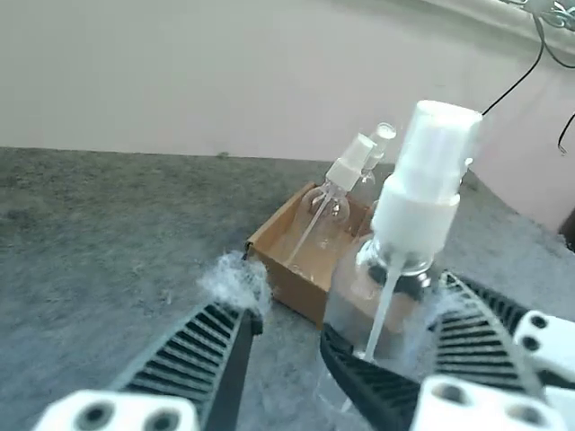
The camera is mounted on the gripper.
Operator: what is distance of the bottle at <377, 297> to the camera
(in m)
Robot: 0.139 metres
Operator: Find the box. Give the pixel, then the depth in m.
Robot: <283, 270>, 0.329 metres
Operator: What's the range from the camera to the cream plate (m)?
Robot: This image doesn't seem to have a cream plate in it.
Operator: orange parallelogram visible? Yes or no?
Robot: no
